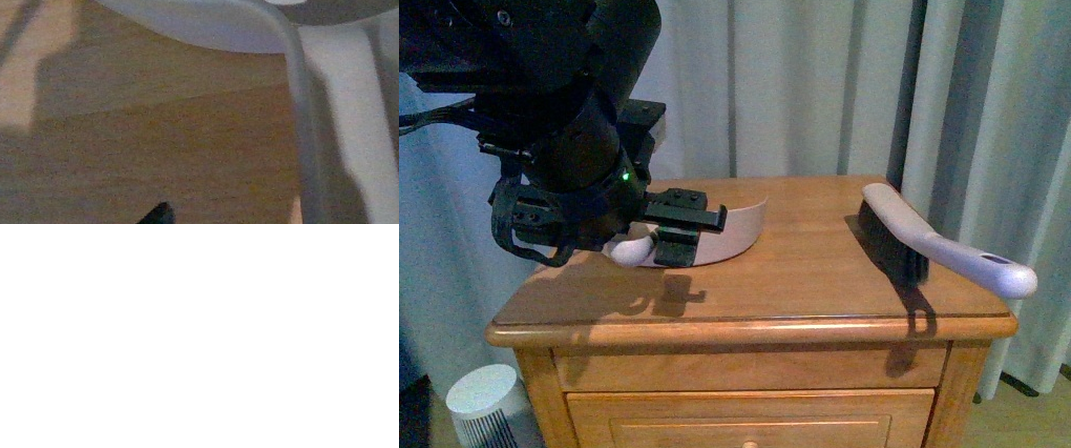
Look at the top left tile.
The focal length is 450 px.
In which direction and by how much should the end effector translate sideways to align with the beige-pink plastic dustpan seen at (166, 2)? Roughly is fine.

Left 3 cm.

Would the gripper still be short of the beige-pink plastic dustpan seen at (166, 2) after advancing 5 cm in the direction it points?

No.

